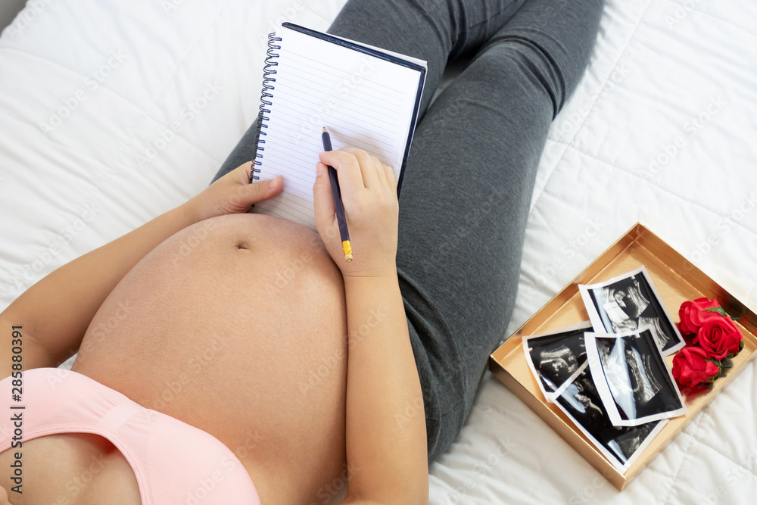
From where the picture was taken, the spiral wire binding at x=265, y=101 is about 0.695 m away.
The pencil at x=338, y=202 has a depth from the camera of 0.665 m.
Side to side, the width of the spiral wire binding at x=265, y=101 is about 0.013 m.
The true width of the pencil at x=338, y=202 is 0.006 m.
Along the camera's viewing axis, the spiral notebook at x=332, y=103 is 0.680 m out.
